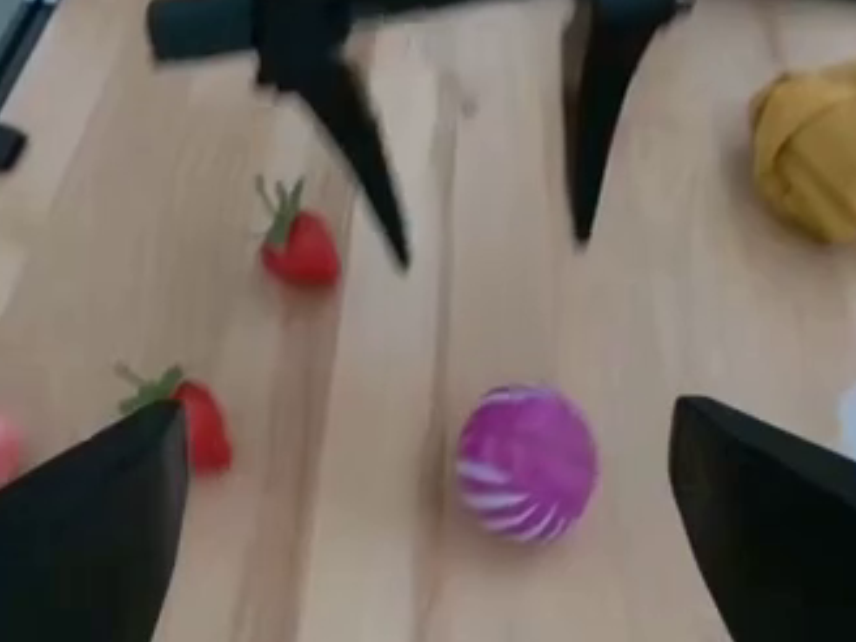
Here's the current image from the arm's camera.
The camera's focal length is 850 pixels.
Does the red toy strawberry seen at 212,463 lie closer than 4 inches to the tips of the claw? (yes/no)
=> No.
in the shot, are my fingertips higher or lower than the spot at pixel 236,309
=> In the shot, the fingertips appear lower than the spot at pixel 236,309.
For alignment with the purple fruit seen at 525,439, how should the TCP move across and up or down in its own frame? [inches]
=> The in-plane displacement from the gripper axis to the purple fruit seen at 525,439 amounts to 2 inches to the right and 4 inches down.
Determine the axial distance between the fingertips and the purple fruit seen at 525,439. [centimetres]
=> The purple fruit seen at 525,439 is 15 centimetres ahead.
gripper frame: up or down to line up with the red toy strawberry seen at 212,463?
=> In the tool frame, the vertical direction toward the red toy strawberry seen at 212,463 is down.
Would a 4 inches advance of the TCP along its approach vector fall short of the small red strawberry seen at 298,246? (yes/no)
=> Yes.
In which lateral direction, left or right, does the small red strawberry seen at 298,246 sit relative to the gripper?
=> From what I can see, left.
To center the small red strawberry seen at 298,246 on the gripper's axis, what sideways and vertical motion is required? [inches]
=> Move 1 inch to the left and 2 inches down.
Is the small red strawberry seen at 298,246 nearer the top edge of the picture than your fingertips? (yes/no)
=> Yes.
